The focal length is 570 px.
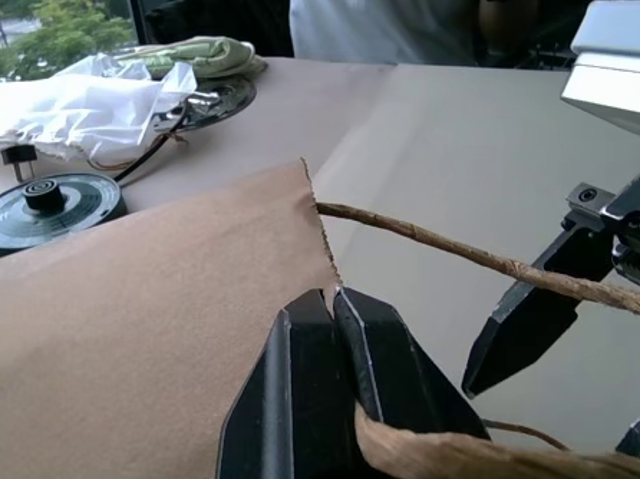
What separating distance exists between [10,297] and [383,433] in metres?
0.15

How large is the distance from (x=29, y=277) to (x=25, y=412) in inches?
2.42

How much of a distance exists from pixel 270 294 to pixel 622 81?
0.09 m

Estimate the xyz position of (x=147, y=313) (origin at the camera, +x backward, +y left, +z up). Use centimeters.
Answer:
(-13.9, 4.3, -1.9)

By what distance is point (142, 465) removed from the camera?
0.10m

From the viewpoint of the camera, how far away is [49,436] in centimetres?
11.7

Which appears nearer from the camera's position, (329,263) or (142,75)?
(329,263)

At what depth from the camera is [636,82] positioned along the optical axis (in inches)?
5.04

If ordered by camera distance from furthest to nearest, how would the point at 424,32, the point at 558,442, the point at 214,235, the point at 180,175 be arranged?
1. the point at 424,32
2. the point at 180,175
3. the point at 558,442
4. the point at 214,235

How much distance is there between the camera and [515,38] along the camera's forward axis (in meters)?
0.93

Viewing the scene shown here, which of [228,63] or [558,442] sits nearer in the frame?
[558,442]

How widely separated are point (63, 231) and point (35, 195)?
0.04m

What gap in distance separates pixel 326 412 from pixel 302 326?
1.6 cm

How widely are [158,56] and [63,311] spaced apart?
587mm

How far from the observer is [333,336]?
0.07 meters

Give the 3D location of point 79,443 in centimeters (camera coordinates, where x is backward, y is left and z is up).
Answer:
(-11.2, 5.0, -4.3)

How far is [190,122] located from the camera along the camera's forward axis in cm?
58.5

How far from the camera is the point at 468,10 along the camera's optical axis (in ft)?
3.09

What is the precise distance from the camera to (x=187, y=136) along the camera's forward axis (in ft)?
1.86

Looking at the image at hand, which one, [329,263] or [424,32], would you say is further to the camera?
[424,32]

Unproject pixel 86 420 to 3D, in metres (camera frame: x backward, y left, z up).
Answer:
(-0.117, 0.050, -0.039)

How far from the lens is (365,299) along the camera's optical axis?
3.43 inches

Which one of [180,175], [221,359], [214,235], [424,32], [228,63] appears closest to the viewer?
[221,359]
